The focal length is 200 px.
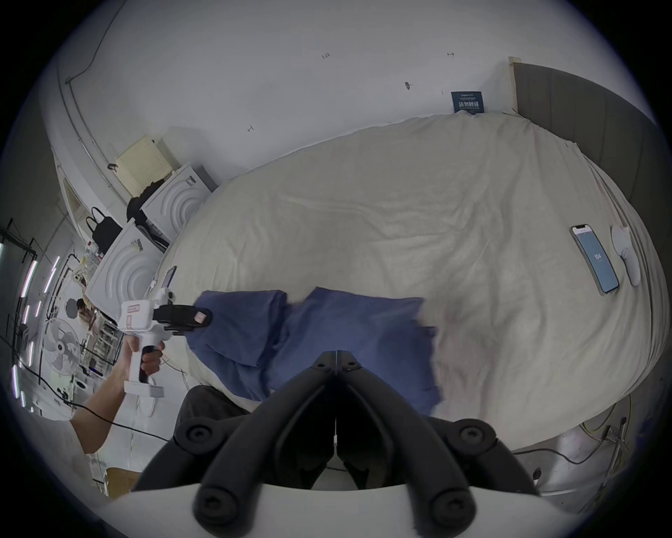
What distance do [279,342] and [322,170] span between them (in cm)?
56.6

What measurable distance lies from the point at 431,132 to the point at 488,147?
236 millimetres

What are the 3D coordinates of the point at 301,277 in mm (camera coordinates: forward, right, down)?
(366, -64, 15)

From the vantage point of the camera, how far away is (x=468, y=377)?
0.576 feet

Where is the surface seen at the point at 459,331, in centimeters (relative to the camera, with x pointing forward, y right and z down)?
(21.2, 15.5, 7.8)

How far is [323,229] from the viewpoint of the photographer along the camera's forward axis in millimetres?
423

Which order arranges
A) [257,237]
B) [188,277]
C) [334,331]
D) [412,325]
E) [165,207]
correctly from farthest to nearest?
1. [165,207]
2. [188,277]
3. [257,237]
4. [334,331]
5. [412,325]

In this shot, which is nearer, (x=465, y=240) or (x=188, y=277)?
(x=465, y=240)

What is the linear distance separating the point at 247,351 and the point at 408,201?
408mm

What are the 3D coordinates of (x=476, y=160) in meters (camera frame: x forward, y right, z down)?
(0.375, 0.358, -0.278)

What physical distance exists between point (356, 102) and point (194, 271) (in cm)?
110.4

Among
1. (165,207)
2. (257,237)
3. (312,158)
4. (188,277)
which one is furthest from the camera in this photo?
(165,207)

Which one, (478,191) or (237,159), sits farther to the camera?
(237,159)

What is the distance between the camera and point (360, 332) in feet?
0.81

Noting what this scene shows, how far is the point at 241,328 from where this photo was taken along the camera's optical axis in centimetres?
30.6

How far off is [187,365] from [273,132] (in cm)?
129.3

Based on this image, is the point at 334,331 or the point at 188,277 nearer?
the point at 334,331

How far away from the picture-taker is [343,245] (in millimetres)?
372

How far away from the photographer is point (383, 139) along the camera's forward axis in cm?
62.9

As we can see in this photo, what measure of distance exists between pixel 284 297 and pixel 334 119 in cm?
106.6

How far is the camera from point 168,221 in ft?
3.37

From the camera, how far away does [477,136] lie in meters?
0.44

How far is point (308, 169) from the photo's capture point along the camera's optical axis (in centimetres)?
67.7
